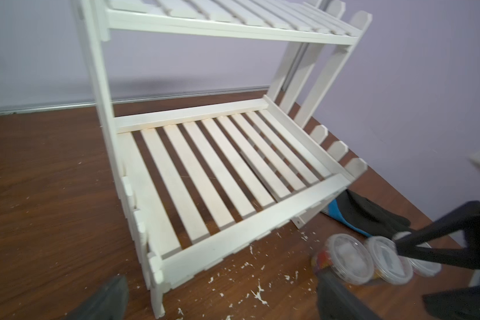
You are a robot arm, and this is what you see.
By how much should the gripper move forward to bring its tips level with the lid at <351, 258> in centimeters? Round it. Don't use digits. Fifteen centimetres.
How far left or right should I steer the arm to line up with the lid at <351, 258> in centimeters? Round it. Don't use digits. Twenty-one centimetres to the right.
